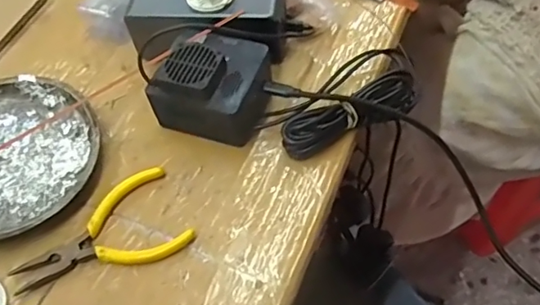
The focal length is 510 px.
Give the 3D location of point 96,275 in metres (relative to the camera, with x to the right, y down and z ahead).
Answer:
(-0.119, 0.085, 0.353)

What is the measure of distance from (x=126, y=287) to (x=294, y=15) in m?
0.270

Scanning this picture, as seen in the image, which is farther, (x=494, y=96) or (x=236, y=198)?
(x=494, y=96)

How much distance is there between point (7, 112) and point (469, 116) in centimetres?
54.6

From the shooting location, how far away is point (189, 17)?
417 millimetres

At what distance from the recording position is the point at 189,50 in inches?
15.01

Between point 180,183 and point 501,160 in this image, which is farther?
point 501,160

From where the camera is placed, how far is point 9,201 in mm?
387

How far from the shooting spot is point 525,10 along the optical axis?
0.647 m

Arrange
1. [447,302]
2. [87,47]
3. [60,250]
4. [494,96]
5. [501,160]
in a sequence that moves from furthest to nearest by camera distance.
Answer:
[447,302], [501,160], [494,96], [87,47], [60,250]

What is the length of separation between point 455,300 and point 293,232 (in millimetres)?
846

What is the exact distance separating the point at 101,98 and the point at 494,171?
567 mm

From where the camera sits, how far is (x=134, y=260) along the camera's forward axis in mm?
355

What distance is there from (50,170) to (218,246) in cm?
15.2

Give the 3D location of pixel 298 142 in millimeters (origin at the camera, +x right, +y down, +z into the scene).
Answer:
(21, -8, 388)

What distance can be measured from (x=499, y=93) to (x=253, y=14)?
1.297 ft

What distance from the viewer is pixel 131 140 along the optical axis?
41.4cm

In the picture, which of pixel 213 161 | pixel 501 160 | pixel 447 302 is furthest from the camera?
pixel 447 302

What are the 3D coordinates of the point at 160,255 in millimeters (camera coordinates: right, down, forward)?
(-76, 71, 357)

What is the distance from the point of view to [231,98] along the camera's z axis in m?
0.374

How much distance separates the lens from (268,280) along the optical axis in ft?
1.123

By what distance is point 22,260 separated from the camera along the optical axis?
0.362 metres

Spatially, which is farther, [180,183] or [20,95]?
[20,95]
